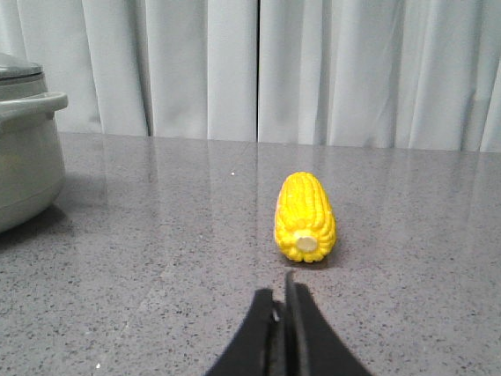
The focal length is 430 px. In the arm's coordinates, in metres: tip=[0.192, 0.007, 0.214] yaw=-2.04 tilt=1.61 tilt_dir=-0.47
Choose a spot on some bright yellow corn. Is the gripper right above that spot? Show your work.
Bright yellow corn: pixel (305, 224)
Spot straight below the gripper: below the image
Gap right in the image ≈ 0.020 m
Gap up in the image ≈ 0.217 m
Image right, in the arm's axes = (cos(yaw), sin(yaw)) = (cos(-2.04), sin(-2.04)) = (-0.452, -0.892)
Image up, in the arm's axes = (-sin(yaw), cos(yaw)) = (0.892, -0.452)
Move = gap right × image right + gap up × image up = 0.020 × (-0.452, -0.892) + 0.217 × (0.892, -0.452) = (0.185, -0.116) m
Goal = tip + move = (0.192, 0.007) + (0.185, -0.116) = (0.377, -0.109) m
Distance to move = √(0.185² + (-0.116)²) = 0.218 m
Lined up (within 0.02 m)? 0.218 ≥ 0.02, so no
